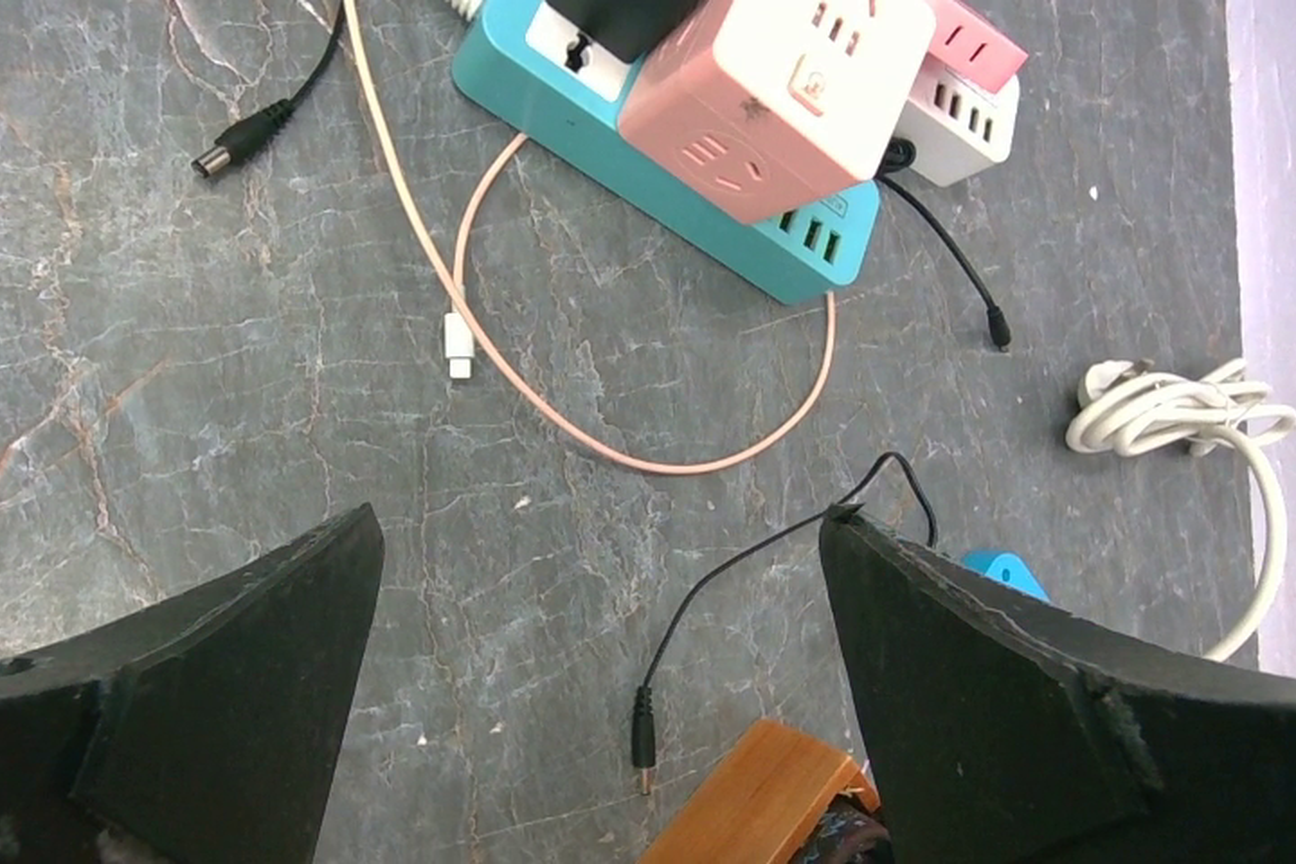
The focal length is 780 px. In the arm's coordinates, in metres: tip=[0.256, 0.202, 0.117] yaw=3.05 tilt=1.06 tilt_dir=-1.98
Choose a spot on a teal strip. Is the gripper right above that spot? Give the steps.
Teal strip: pixel (659, 198)
Where the gripper would land: (437, 514)
Gap right in the image ≈ 0.072 m
Gap up in the image ≈ 0.109 m
Image right, in the arm's axes = (cos(yaw), sin(yaw)) = (cos(3.05), sin(3.05)) = (-0.996, 0.091)
Image up, in the arm's axes = (-sin(yaw), cos(yaw)) = (-0.091, -0.996)
Move = gap right × image right + gap up × image up = 0.072 × (-0.996, 0.091) + 0.109 × (-0.091, -0.996) = (-0.082, -0.102) m
Goal = tip + move = (0.256, 0.202) + (-0.082, -0.102) = (0.174, 0.100) m
Length of the move = √((-0.082)² + (-0.102)²) = 0.131 m
Lined up (within 0.02 m)? 0.131 ≥ 0.02, so no
